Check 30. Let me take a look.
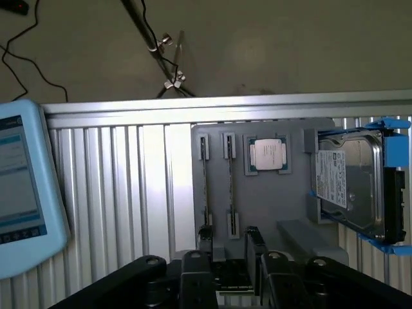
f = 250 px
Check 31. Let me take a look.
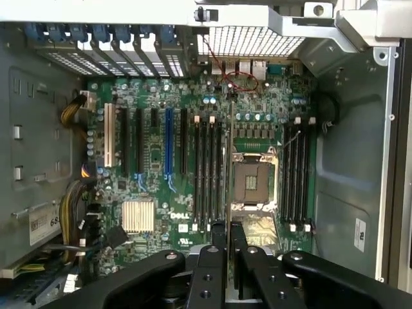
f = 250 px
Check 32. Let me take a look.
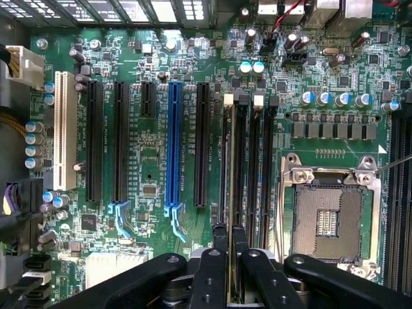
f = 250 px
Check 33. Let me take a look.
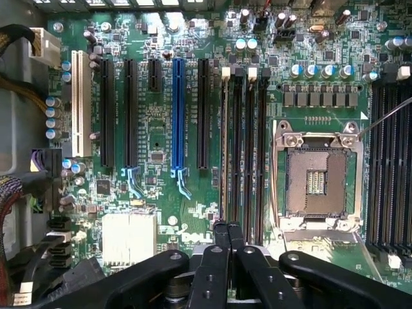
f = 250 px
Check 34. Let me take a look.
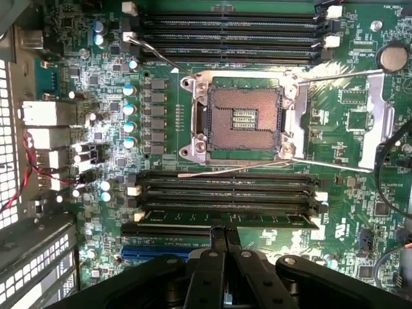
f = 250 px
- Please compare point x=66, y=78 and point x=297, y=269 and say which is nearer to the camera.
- The nearer to the camera, of point x=66, y=78 and point x=297, y=269, is point x=297, y=269.
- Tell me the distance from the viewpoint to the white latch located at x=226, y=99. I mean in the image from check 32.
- Seen from the camera, the white latch located at x=226, y=99 lies at a depth of 17.2cm.
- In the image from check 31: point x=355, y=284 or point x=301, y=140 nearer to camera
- For point x=355, y=284 versus point x=301, y=140, closer to the camera is point x=355, y=284.
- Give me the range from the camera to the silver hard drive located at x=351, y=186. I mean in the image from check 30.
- The distance from the camera to the silver hard drive located at x=351, y=186 comes out to 25.5cm.
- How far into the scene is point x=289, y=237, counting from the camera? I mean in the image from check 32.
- Looking through the camera, point x=289, y=237 is about 18.9cm away.
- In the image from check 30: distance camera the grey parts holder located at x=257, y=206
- The range from the camera to the grey parts holder located at x=257, y=206 is 36.2cm.
